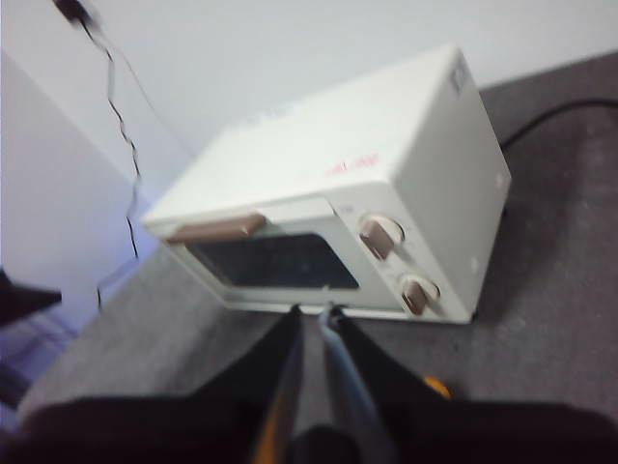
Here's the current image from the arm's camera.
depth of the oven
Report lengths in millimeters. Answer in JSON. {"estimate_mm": 339}
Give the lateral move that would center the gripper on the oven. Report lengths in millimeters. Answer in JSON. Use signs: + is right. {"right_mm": 17}
